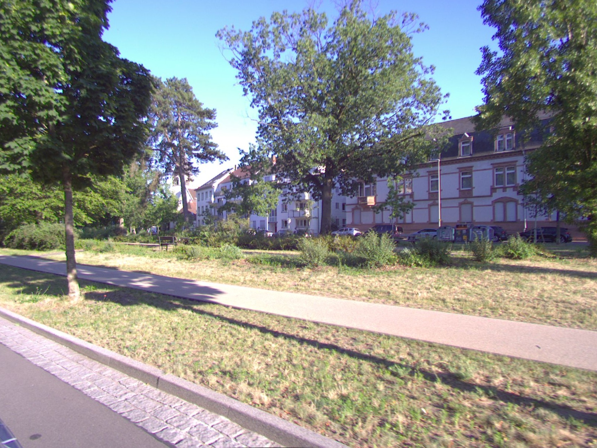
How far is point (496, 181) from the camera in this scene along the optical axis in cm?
4344

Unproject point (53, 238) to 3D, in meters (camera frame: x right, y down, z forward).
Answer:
(-16.63, 0.94, 24.20)

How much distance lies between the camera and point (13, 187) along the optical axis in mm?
24458

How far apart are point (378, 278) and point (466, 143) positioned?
4139cm

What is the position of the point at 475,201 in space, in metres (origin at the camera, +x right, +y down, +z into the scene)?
(20.21, -2.57, 44.17)

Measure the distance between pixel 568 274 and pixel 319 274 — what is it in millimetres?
6151

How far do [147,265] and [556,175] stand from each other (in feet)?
55.0

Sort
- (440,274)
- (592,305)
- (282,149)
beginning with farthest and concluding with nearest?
(282,149)
(440,274)
(592,305)

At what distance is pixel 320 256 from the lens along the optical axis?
11341 mm

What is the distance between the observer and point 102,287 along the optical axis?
9772 mm

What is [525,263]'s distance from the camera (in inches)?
477

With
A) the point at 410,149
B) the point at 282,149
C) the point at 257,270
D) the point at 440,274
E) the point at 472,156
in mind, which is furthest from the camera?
the point at 472,156

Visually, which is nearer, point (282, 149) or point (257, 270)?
point (257, 270)

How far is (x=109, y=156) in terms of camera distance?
7130 mm

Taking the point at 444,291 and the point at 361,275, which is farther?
the point at 361,275

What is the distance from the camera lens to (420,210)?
48498mm

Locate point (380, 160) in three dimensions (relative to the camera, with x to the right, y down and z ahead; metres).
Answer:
(7.45, -5.69, 34.84)

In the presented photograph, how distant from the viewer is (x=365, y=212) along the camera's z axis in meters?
53.8

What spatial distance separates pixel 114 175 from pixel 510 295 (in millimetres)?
8742

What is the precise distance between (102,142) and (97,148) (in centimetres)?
117

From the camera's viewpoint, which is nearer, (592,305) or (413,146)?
(592,305)

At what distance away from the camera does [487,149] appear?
43.4 metres

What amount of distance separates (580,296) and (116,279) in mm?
11412
